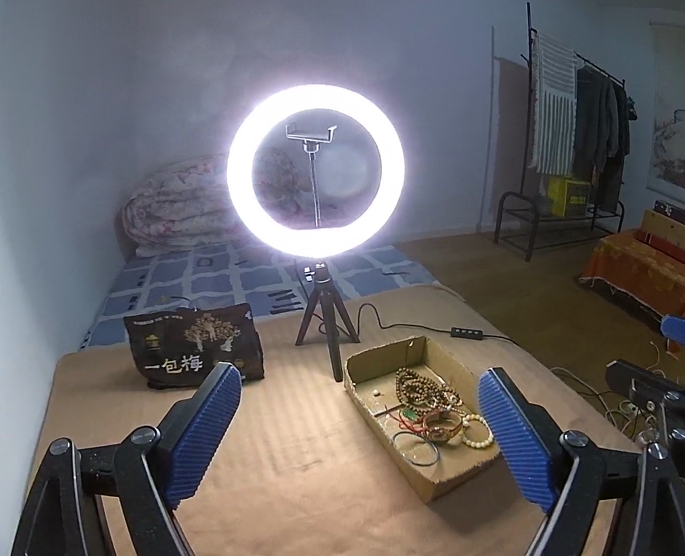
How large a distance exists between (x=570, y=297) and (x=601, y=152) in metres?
1.159

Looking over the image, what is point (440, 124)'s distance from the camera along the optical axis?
1.834m

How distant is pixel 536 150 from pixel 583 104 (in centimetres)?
65.5

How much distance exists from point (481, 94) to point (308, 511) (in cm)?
234.6

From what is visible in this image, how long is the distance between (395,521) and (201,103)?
1.710 m

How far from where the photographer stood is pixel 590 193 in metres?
1.966

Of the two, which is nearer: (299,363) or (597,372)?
(299,363)

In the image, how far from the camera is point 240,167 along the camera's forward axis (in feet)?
1.419

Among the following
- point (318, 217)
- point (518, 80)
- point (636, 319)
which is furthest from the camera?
point (518, 80)

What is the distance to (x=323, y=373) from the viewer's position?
0.576 m

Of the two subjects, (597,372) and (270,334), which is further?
(597,372)

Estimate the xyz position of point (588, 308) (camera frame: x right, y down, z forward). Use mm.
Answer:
(1227, 150, 1309)

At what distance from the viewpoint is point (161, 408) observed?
1.562 feet

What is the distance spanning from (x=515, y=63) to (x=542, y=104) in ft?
1.849

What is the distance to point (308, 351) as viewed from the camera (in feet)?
2.083

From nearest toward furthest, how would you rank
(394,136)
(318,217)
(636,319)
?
(394,136) → (318,217) → (636,319)

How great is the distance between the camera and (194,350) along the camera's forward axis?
0.518 meters

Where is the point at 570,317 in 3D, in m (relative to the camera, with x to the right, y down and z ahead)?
(1.056, 0.184, 1.255)

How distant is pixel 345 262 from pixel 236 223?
0.481 m

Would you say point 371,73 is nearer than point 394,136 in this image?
No

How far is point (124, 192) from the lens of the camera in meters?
1.120

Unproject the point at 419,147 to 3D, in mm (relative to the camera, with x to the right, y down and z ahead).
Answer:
(464, -802, 1860)

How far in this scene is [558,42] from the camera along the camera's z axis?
1.380 metres
